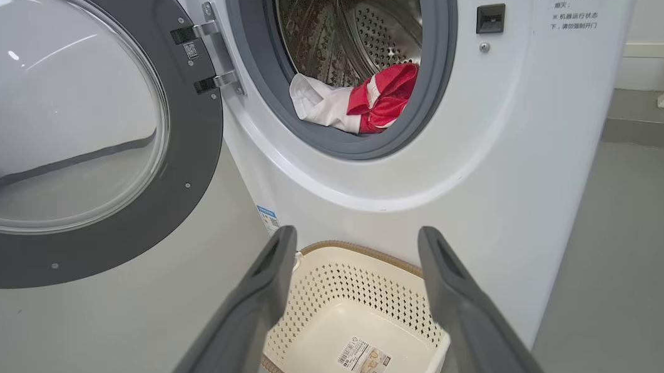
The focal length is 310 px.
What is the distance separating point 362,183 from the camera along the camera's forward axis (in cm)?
45.3

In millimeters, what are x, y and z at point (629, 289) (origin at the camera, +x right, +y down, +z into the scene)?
(501, 172, 465)

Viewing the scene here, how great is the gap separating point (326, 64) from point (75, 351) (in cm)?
80.8

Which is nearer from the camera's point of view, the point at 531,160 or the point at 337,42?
the point at 531,160

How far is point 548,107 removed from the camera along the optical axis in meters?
0.236

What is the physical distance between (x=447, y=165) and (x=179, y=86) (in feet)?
1.257

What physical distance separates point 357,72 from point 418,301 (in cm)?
53.2

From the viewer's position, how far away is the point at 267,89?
0.480 metres

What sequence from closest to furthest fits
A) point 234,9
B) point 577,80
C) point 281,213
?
point 577,80 → point 234,9 → point 281,213

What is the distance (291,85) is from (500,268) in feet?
1.309

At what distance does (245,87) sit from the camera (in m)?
0.511

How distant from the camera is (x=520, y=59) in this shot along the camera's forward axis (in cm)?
24.2

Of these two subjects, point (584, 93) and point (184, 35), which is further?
point (184, 35)

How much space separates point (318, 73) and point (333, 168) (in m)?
0.298

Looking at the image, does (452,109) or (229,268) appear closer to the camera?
(452,109)

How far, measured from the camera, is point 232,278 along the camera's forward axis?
0.691 metres

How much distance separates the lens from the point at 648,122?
754 millimetres

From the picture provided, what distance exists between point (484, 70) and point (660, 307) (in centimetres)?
50.9

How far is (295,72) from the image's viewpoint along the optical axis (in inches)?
20.86

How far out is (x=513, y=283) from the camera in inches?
13.66

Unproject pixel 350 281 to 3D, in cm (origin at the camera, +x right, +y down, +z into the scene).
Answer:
(3.3, 17.5, 55.1)

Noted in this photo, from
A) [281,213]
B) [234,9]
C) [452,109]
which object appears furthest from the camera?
[281,213]

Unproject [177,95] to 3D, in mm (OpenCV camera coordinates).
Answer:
(-221, -129, 457)
